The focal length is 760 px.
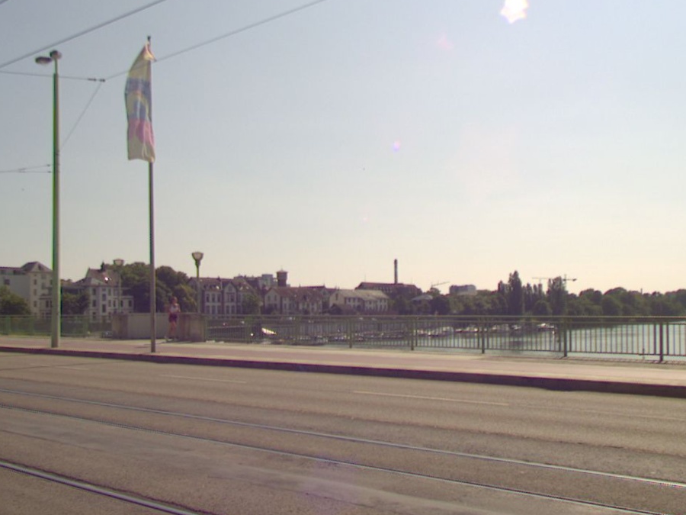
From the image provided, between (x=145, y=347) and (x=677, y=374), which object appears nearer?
(x=677, y=374)

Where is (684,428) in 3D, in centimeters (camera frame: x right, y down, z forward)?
(420, 205, 939)

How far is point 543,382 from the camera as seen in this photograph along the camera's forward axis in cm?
1487

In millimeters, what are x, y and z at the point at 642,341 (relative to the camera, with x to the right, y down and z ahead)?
(7365, 2010, 18834)

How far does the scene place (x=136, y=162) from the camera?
76.9ft

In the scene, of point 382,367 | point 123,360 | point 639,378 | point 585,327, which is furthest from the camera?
point 123,360

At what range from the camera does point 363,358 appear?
20.8m

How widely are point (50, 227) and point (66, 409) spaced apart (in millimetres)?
18949

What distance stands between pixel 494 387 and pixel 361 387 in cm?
266

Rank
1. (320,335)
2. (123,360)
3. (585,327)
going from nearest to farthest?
(585,327) < (123,360) < (320,335)

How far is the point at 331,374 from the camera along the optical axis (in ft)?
60.3

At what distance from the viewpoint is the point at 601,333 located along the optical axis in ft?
64.3

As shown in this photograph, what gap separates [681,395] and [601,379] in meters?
1.55

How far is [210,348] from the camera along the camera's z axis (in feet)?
89.2

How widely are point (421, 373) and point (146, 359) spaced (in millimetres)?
10097

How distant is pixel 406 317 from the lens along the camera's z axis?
23.4m

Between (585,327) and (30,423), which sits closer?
(30,423)

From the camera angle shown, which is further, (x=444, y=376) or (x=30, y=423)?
(x=444, y=376)

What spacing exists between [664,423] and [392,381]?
7211 millimetres

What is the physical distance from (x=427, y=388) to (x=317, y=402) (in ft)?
11.0

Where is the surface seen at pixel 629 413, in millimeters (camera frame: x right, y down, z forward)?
(4036, 2148, 10741)

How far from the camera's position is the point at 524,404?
12.1 metres

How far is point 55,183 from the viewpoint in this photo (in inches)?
1110
